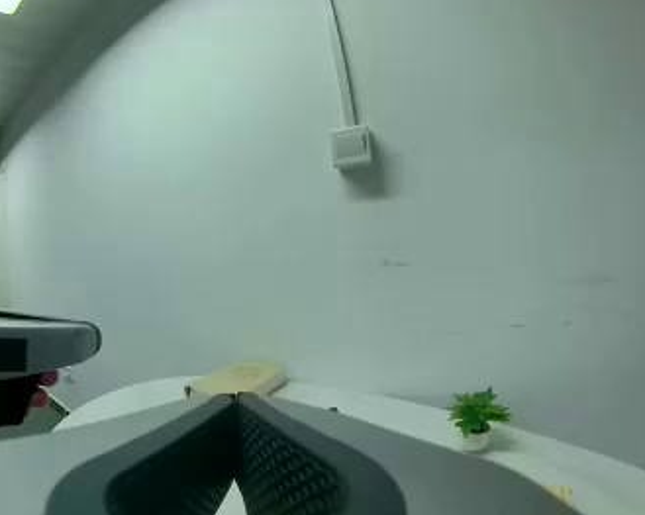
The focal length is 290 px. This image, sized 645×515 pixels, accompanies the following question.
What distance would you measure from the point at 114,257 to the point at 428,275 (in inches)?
44.34

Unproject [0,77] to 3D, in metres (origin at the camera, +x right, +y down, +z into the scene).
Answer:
(-2.111, -1.309, 1.078)

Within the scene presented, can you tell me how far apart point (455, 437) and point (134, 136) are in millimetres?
1323

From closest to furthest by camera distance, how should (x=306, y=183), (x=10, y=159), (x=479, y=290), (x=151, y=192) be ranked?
(x=479, y=290)
(x=306, y=183)
(x=151, y=192)
(x=10, y=159)

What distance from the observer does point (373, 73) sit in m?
0.65

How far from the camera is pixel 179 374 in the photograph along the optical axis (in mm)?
920

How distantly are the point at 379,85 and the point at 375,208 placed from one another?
291 millimetres

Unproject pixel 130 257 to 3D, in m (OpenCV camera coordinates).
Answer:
(-0.727, 0.000, 0.973)

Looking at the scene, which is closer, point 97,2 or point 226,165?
point 226,165

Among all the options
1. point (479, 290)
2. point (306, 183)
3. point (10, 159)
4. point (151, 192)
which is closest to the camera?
point (479, 290)

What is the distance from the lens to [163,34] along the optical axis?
85.4cm

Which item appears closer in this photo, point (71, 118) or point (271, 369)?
point (271, 369)

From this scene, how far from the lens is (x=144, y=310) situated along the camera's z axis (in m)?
0.96

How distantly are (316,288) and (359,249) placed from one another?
14.3 cm

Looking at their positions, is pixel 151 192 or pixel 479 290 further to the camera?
pixel 151 192

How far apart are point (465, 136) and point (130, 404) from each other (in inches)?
38.82

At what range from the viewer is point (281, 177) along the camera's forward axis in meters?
0.75

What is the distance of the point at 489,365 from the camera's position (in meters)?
0.62

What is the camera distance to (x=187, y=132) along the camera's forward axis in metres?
0.84

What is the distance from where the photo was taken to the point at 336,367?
0.73 metres

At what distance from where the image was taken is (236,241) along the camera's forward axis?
0.80m

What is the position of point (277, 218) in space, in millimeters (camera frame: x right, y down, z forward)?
(-114, -102, 758)

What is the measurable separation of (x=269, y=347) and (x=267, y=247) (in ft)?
0.91
